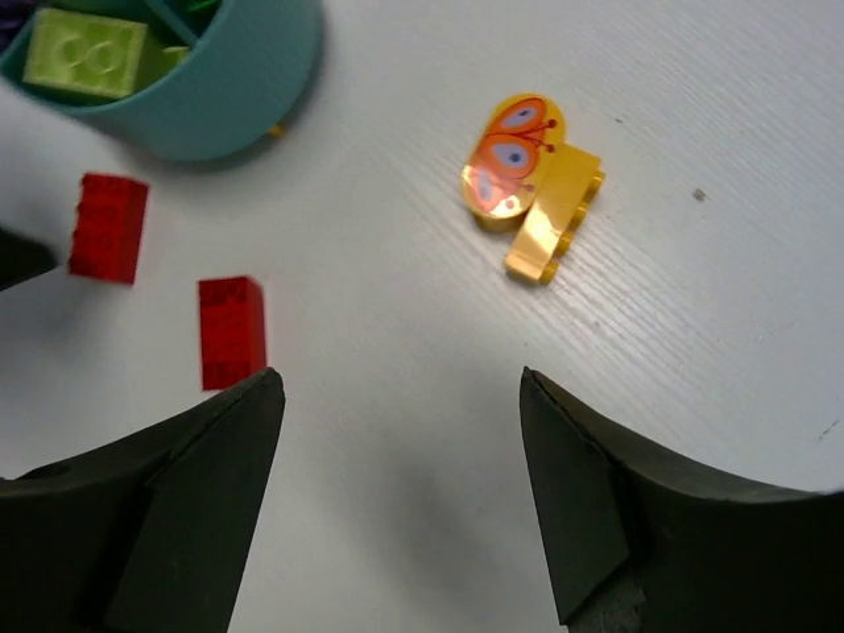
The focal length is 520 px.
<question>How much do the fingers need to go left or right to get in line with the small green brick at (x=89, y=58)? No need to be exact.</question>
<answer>Left by 0.14m.</answer>
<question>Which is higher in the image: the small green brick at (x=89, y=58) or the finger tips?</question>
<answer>The small green brick at (x=89, y=58).</answer>
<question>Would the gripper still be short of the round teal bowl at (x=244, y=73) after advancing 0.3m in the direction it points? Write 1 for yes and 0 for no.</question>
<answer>0</answer>
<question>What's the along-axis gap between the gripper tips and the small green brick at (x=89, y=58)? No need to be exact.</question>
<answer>0.15m.</answer>
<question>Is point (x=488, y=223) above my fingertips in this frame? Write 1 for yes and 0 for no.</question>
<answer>1.</answer>
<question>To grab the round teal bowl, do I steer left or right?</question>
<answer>Left.</answer>
